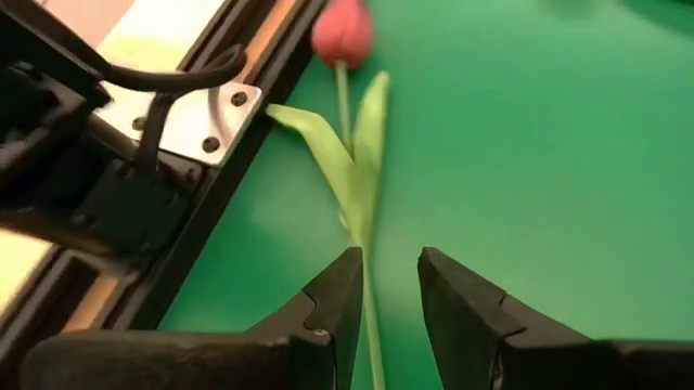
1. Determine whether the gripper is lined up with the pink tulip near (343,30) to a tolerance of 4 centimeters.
No
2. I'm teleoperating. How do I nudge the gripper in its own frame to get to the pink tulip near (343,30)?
Left 1.5 centimeters, then up 7.8 centimeters, then forward 13.3 centimeters
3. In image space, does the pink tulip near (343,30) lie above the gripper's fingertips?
Yes
